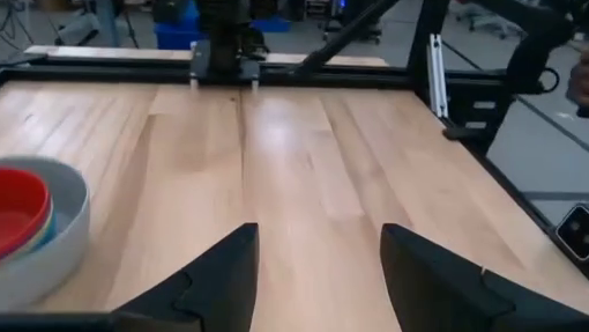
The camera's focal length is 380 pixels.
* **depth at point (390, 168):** 50.2 centimetres
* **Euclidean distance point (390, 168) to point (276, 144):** 16.0 centimetres
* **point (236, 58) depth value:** 66.5 centimetres
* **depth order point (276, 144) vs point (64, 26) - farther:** point (64, 26)
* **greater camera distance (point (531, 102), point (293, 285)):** point (531, 102)
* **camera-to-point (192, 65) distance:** 68.0 centimetres
